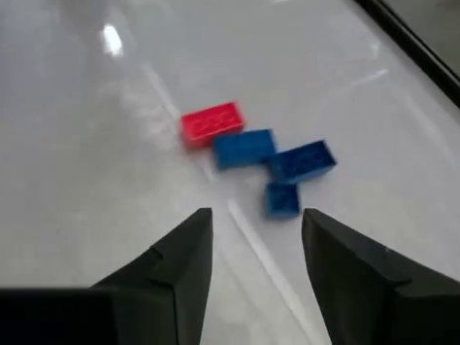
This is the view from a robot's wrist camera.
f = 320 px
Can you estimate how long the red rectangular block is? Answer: 6.7 cm
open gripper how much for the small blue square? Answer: 3.3 cm
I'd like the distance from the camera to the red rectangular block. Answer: 33.5 cm
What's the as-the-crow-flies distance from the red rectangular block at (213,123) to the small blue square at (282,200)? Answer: 10.8 cm
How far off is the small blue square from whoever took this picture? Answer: 30.3 cm
